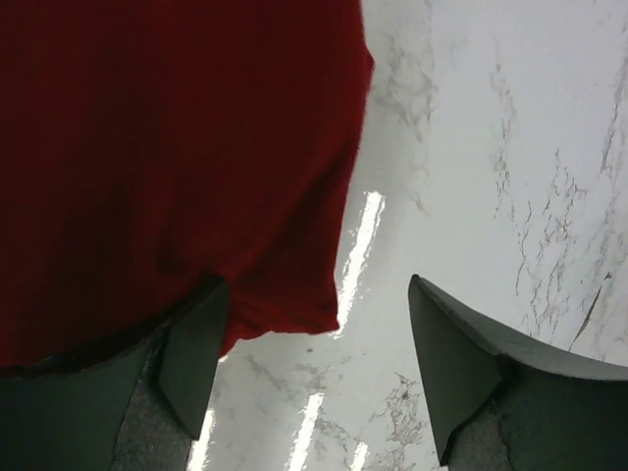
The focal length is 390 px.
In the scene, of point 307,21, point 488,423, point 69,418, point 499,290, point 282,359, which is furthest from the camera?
point 499,290

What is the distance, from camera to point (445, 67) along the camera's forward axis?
0.548 ft

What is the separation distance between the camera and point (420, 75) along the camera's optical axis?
0.534 ft

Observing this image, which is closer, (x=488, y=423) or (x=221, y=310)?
(x=488, y=423)

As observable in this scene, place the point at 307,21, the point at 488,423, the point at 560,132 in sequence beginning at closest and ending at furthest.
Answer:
the point at 488,423, the point at 307,21, the point at 560,132

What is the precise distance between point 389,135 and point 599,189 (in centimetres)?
18.4

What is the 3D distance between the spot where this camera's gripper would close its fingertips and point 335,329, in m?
0.052

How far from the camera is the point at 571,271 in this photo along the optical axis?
0.923 feet

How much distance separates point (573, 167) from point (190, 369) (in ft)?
0.804

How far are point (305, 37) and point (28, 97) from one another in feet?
0.275

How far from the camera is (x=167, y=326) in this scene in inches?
3.75

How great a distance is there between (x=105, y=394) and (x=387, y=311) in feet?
0.526

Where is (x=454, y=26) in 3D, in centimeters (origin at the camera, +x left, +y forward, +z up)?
(-5.7, 16.1, 8.9)

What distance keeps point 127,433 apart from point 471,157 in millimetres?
183

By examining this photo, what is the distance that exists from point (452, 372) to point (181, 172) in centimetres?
10.4

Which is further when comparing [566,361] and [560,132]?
[560,132]

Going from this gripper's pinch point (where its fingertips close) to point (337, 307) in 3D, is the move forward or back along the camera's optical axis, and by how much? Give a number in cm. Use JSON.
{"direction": "forward", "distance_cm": 3.0}

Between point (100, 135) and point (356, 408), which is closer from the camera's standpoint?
point (100, 135)

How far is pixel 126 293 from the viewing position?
13.3 cm

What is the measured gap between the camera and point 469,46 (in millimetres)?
169

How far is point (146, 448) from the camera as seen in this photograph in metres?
0.081

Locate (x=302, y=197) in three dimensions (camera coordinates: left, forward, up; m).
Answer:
(0.007, 0.154, 0.016)

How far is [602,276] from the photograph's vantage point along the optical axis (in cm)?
30.8

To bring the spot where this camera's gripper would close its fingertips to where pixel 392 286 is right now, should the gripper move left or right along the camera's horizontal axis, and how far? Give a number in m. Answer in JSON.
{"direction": "right", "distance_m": 0.040}

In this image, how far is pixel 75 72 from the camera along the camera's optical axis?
0.349 feet

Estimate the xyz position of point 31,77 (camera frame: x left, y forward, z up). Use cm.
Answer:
(7.8, 10.3, 4.3)

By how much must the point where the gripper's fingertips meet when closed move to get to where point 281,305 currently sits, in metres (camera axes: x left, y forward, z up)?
(0.015, 0.016, -0.011)
